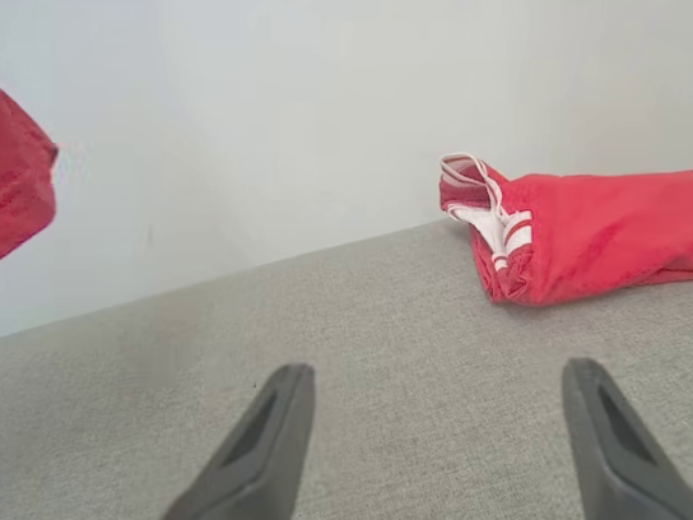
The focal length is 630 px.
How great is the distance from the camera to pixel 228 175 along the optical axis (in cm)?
63.6

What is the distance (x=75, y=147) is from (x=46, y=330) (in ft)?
0.74

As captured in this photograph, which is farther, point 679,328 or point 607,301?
point 607,301

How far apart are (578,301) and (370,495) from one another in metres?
0.16

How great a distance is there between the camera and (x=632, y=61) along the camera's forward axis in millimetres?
618

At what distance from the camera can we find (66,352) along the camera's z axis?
1.331 feet

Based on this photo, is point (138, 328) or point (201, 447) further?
point (138, 328)

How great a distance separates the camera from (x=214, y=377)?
0.33 meters

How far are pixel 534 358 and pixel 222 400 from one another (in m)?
0.15

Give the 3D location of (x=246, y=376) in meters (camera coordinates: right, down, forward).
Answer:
(-0.050, 0.059, 0.323)

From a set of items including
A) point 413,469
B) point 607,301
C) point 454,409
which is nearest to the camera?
point 413,469

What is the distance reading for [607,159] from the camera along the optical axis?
25.45 inches

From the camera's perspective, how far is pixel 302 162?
2.083 ft

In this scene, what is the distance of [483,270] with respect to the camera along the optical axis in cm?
35.3

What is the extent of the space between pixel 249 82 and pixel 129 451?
404 millimetres

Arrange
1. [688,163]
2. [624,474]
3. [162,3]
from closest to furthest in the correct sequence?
1. [624,474]
2. [162,3]
3. [688,163]

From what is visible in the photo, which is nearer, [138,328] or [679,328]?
[679,328]

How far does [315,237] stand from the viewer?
659 millimetres

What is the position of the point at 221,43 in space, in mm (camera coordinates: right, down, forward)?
(-104, -184, 601)

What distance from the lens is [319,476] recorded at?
24.4 cm

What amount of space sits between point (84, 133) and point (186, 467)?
43.1 cm

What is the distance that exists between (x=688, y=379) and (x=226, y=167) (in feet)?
1.60

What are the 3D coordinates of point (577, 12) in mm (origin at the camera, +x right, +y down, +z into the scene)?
(220, -236, 602)
